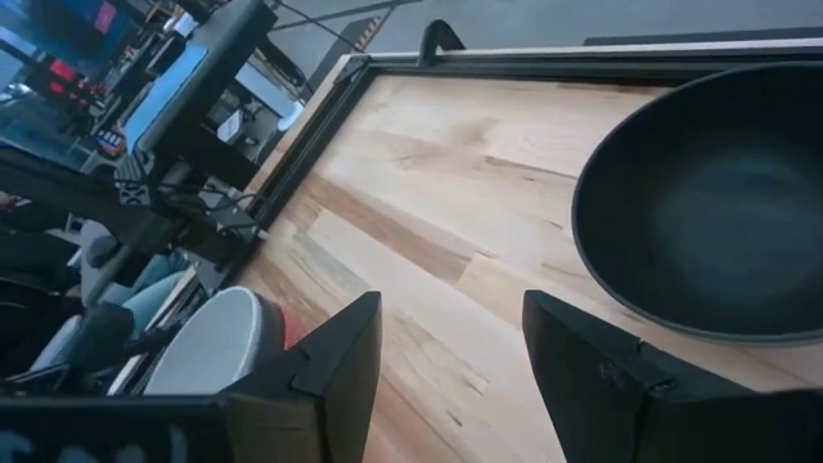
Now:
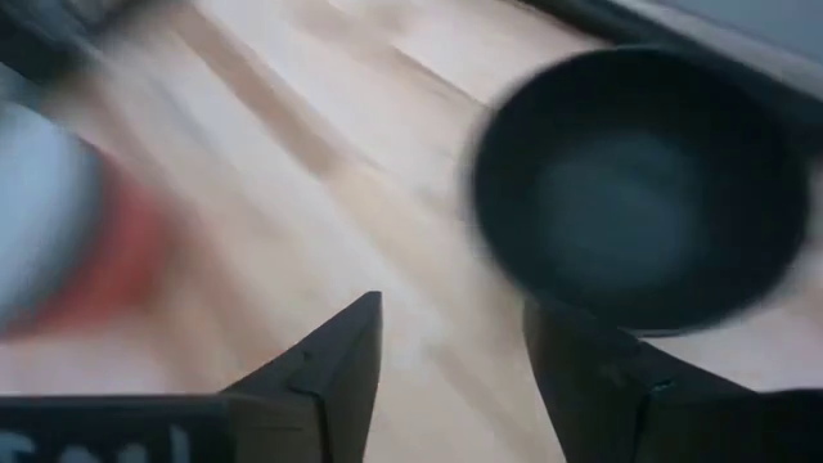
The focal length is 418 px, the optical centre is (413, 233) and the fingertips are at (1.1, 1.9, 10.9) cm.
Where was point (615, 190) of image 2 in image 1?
[736, 208]
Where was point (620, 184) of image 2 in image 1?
[739, 201]
